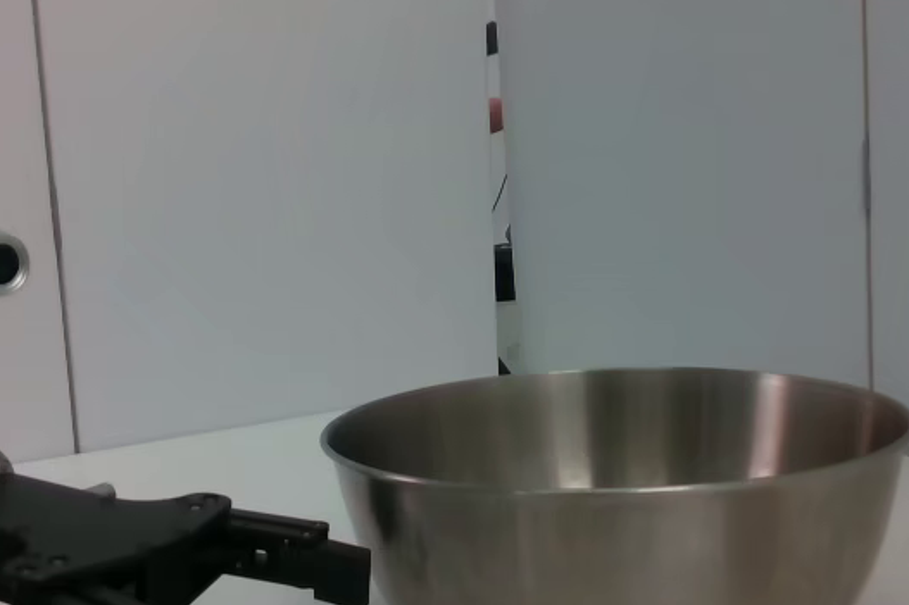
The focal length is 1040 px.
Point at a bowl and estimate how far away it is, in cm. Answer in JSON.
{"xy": [597, 538], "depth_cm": 31.9}
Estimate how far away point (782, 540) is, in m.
0.321
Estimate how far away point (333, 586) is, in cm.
36.2
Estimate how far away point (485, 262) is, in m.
1.019
